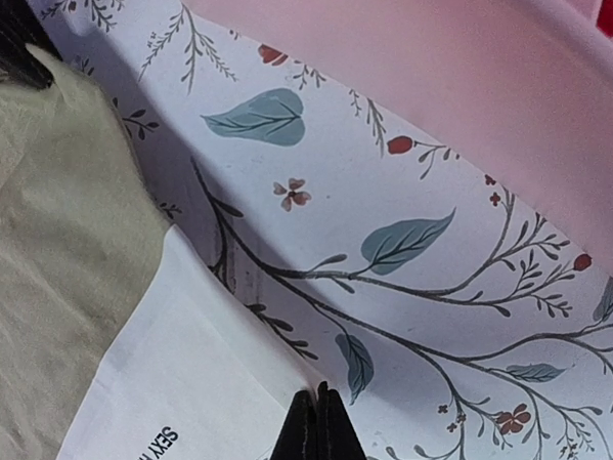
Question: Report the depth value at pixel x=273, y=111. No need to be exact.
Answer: Looks like 4 in.

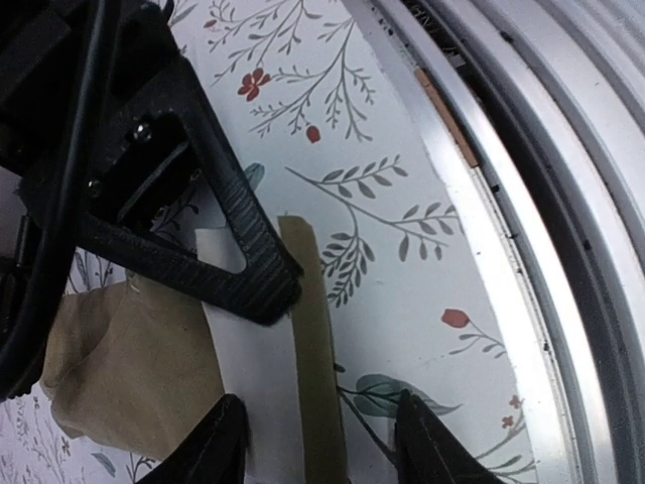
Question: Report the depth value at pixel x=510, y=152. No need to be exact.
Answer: Looks like 4 in.

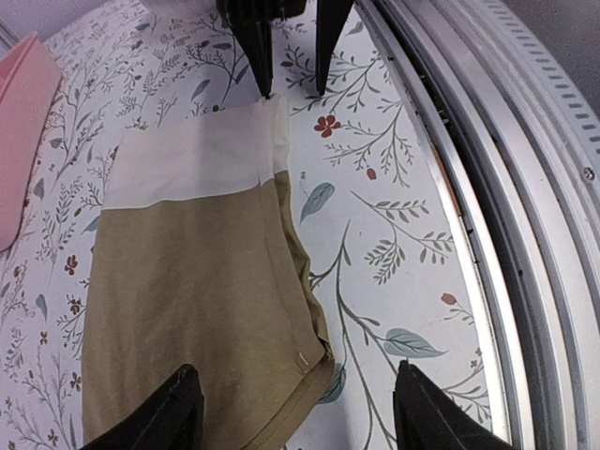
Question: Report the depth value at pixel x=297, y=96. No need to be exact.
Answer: Looks like 9 in.

